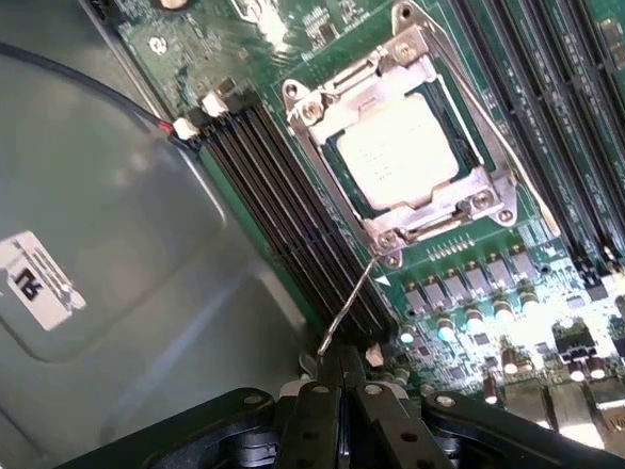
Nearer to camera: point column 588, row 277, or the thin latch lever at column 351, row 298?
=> point column 588, row 277
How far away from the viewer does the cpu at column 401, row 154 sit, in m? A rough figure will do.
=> 0.18
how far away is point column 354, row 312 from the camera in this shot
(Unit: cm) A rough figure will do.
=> 23
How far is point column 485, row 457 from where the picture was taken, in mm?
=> 91
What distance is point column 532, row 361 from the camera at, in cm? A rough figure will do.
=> 21
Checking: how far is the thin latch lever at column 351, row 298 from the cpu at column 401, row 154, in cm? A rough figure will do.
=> 8
